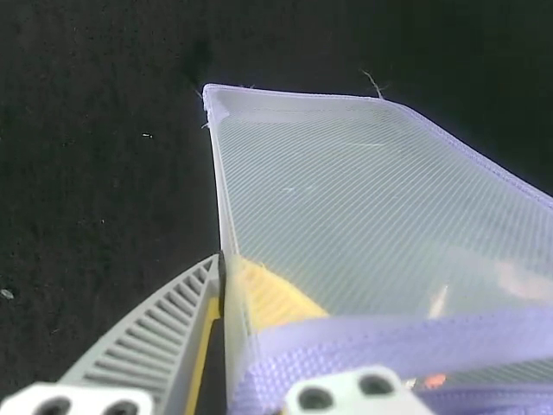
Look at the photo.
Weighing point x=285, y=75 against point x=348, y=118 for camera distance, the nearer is point x=348, y=118.
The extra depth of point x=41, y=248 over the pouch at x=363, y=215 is 6.4 cm.
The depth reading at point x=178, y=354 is 7.4 cm.
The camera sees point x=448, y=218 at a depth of 19.1 cm.
